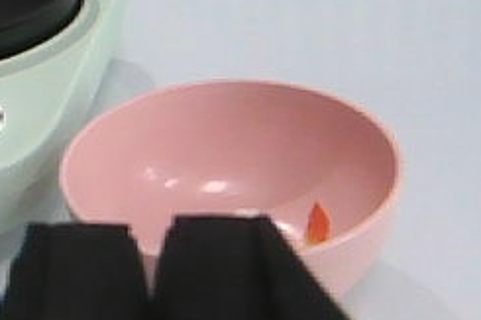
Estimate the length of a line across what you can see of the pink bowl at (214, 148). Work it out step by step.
Actual size: about 12.6 cm
Opposite edges: (64, 158), (393, 200)
Apparent size = sqrt((393 - 64)^2 + (200 - 158)^2) = 332 px
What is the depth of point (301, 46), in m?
0.60
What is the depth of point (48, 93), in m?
0.44
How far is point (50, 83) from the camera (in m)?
0.45
